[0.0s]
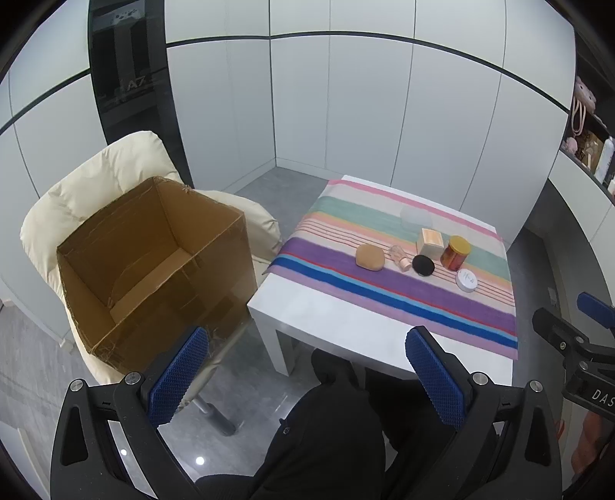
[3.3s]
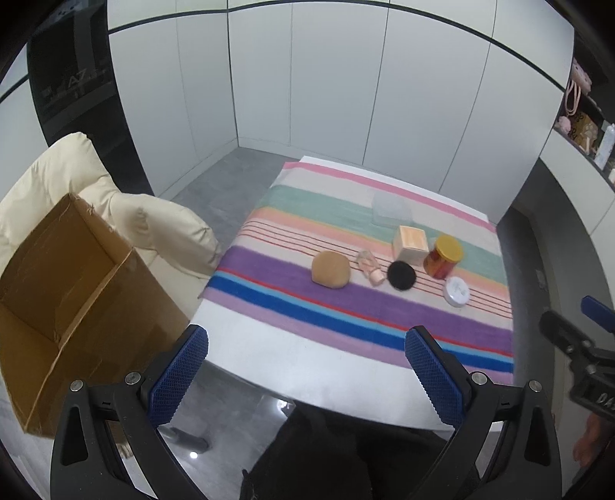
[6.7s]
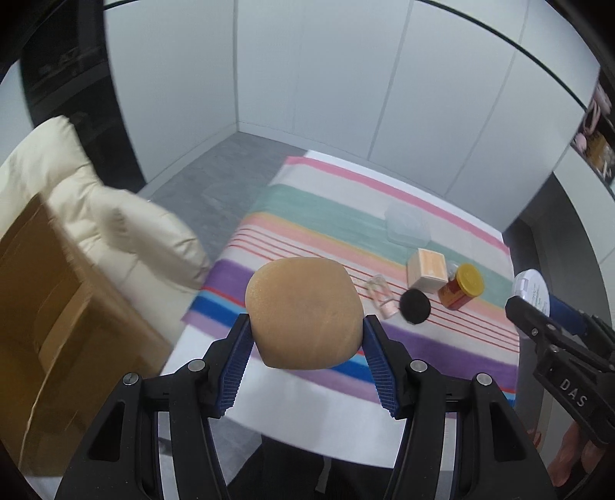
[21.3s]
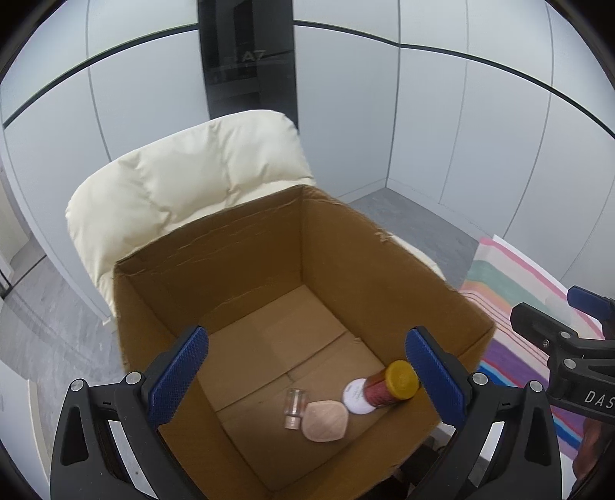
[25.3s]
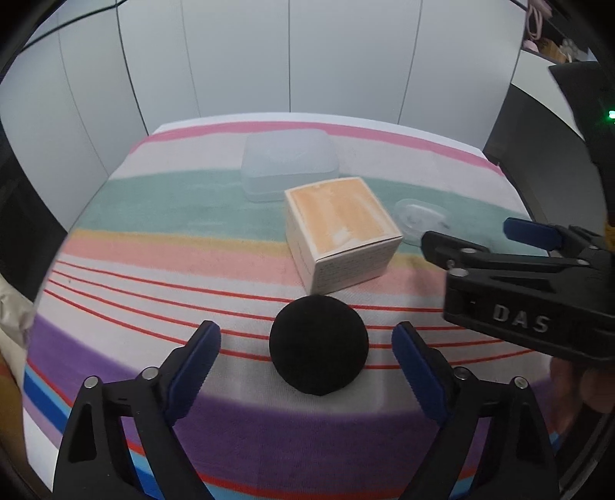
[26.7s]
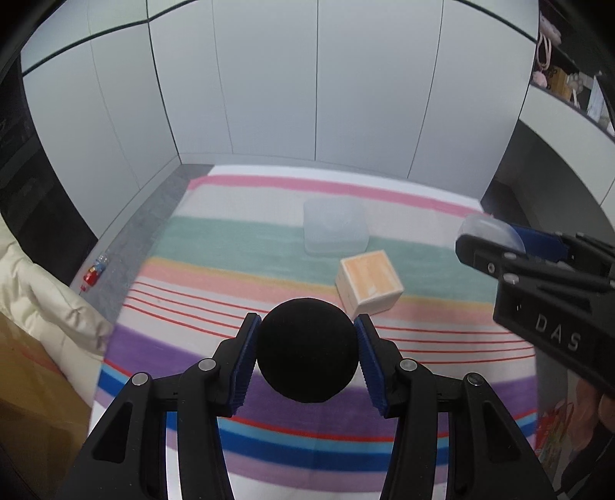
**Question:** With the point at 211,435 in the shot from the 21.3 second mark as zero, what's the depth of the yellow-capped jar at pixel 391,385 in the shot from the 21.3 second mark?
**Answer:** 45 millimetres

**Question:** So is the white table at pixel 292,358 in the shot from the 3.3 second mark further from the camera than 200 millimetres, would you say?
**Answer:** yes

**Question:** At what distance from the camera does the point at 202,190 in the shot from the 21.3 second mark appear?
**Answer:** 414 millimetres

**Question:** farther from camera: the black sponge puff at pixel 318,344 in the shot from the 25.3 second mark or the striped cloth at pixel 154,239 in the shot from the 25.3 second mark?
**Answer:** the striped cloth

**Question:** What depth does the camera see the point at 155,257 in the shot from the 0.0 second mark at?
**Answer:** 504 millimetres

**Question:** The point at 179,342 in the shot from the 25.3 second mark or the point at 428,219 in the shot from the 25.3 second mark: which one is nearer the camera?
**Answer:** the point at 179,342 in the shot from the 25.3 second mark

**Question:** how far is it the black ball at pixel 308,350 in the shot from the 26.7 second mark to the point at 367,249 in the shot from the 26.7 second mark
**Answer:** 214 millimetres

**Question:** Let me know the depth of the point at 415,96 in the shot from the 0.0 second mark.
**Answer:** 914 millimetres

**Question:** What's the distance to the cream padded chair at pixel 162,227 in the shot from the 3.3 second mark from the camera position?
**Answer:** 369 millimetres

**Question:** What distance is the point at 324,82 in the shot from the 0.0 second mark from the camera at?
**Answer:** 1111 millimetres

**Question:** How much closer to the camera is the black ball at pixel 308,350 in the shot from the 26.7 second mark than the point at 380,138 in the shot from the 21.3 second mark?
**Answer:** 1158 millimetres

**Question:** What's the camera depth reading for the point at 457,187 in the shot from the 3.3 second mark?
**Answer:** 1065 millimetres

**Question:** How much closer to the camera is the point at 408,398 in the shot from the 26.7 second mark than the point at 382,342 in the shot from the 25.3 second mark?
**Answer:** 67 millimetres

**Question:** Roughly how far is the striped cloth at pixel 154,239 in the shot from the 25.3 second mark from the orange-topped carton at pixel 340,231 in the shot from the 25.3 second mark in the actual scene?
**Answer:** 151 millimetres

